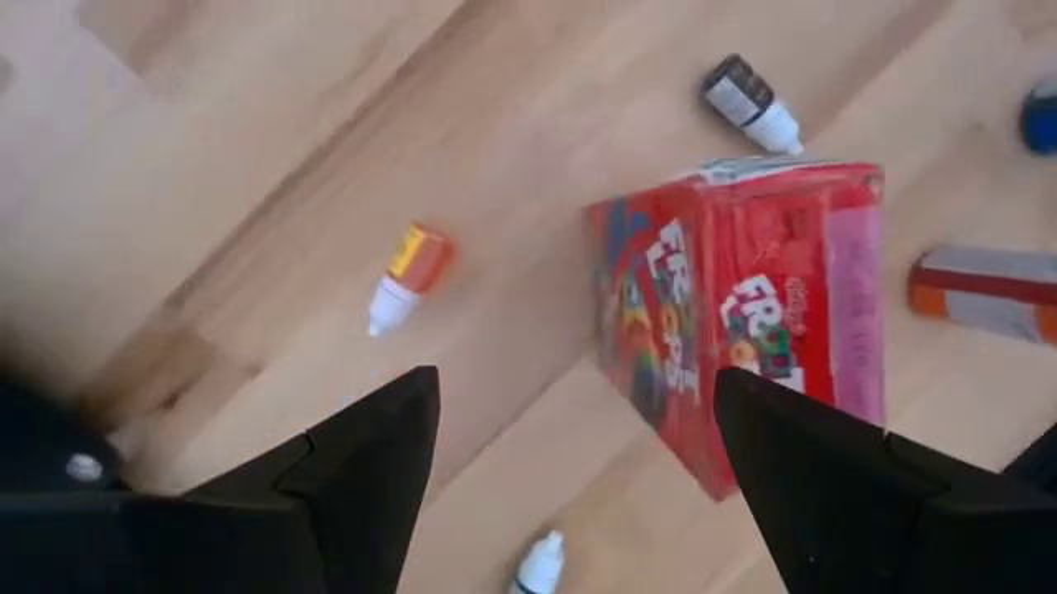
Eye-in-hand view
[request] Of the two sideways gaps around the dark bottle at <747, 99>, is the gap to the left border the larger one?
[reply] yes
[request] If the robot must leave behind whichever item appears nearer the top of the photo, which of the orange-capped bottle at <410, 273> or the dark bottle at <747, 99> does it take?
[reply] the orange-capped bottle
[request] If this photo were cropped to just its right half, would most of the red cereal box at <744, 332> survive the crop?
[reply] yes
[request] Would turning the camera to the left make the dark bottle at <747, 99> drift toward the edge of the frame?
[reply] yes
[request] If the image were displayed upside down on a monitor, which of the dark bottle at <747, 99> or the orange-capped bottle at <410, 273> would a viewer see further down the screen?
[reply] the dark bottle
